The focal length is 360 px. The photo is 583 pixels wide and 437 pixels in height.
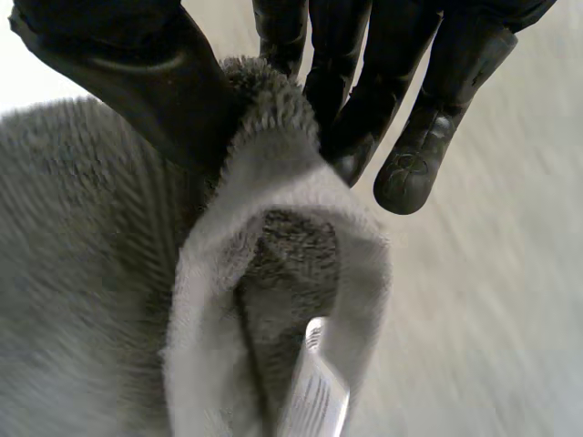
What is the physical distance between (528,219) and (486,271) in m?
0.090

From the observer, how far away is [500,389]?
0.524m

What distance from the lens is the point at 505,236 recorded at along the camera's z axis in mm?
498

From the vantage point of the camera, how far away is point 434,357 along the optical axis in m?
0.541

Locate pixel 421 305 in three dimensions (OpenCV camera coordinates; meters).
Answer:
(0.200, 0.135, 0.537)

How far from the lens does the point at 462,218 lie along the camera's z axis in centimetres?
50.9

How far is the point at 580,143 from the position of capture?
0.463 metres

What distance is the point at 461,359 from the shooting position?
532 millimetres

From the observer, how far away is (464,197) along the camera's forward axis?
0.505m

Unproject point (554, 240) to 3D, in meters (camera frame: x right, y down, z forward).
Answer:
(0.363, 0.035, 0.484)

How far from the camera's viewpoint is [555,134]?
46.9 centimetres

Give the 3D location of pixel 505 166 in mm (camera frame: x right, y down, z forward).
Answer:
(297, -68, 488)

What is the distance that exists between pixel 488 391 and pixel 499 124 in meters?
0.388

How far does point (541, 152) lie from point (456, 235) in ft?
0.503

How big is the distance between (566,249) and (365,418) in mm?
390

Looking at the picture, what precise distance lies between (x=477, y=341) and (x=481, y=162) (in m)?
0.262

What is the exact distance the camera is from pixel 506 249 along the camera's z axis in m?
0.500

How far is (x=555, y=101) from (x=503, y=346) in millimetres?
346
